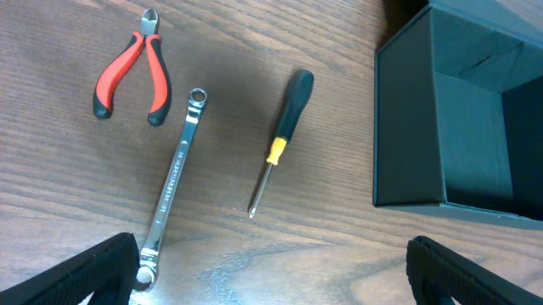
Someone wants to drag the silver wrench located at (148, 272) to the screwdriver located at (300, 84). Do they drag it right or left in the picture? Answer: right
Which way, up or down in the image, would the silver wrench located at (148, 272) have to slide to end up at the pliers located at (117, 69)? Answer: up
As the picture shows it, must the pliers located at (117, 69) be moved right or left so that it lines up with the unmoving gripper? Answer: right
